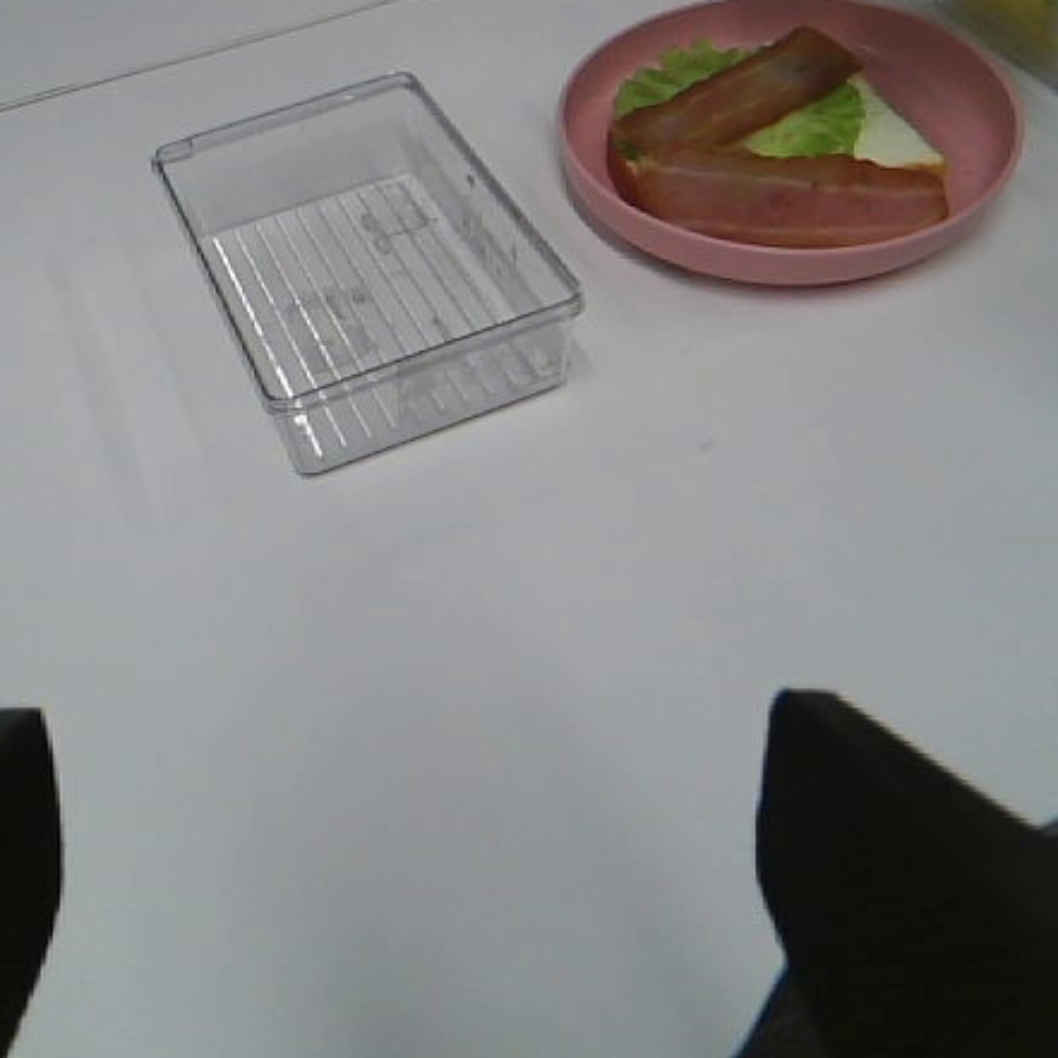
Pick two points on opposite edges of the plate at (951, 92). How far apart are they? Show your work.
Physical span: about 20.3 cm
Edges: (562, 139), (1020, 139)
Span in pixels = 1020 - 562 = 458 px
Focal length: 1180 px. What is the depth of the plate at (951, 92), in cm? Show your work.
Depth = focal length * physical span / span in pixels = 1180 * 20.3 / 458 = 52.3 cm
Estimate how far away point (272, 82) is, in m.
0.672
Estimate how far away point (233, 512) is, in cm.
46.9
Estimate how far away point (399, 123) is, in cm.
58.5
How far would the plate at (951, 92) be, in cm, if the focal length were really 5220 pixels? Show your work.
Depth = focal length * physical span / span in pixels = 5220 * 20.3 / 458 = 231.4 cm
